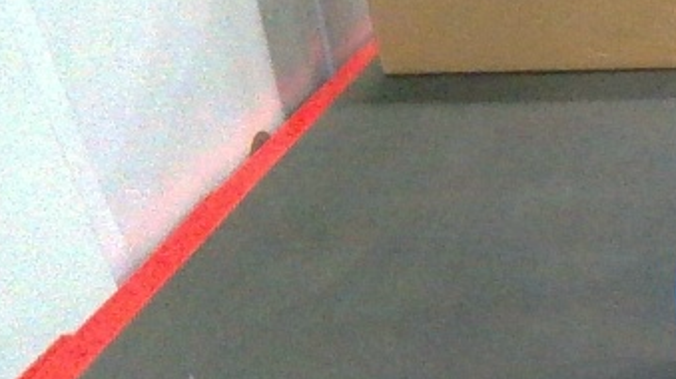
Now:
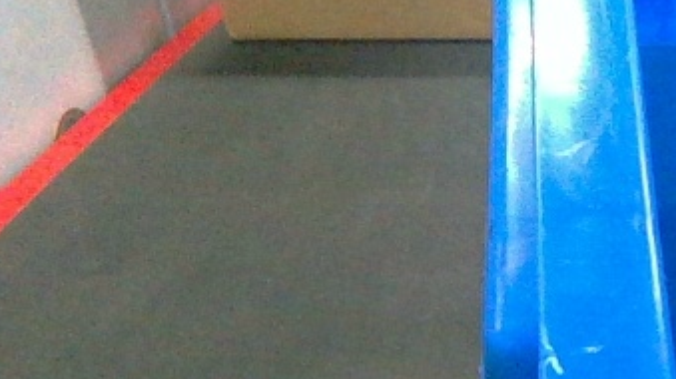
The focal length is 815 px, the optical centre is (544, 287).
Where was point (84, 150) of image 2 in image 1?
[277, 162]
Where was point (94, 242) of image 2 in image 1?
[296, 230]
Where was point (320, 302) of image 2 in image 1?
[486, 271]
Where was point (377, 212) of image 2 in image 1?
[526, 205]
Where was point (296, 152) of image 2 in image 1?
[451, 161]
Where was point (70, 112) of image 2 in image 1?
[259, 134]
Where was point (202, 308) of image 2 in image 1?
[390, 276]
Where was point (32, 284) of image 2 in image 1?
[252, 260]
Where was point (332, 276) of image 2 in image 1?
[493, 253]
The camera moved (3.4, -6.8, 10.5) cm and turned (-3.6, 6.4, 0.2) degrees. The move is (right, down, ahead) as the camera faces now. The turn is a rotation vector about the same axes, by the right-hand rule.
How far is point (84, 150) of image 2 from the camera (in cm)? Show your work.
Same point in image 1: (277, 162)
Lens distortion: small
With the camera's turn undone = (277, 162) rotated by (3.6, -6.4, -0.2) degrees = (167, 103)
Disparity in x = 167 - 84 = 83 px
Pixels from centre = 167 - 544 = -377 px
Depth = (focal length * move right - pixels from centre * move ahead) / disparity = (815 * 3.4 - (-377) * 10.5) / 83 = (2771 - (-3958.5)) / 83 = 6729.5 / 83 = 81.1 cm
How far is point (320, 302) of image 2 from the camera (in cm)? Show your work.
Same point in image 1: (486, 271)
Lens distortion: small
With the camera's turn undone = (486, 271) rotated by (3.6, -6.4, -0.2) degrees = (393, 219)
Disparity in y = 219 - 302 = -83 px
Pixels from centre = 219 - 287 = -68 px
Depth = (focal length * move down - pixels from centre * move ahead) / disparity = (815 * (-6.8) - (-68) * 10.5) / (-83) = (-5542 - (-714)) / (-83) = -4828 / (-83) = 58.2 cm
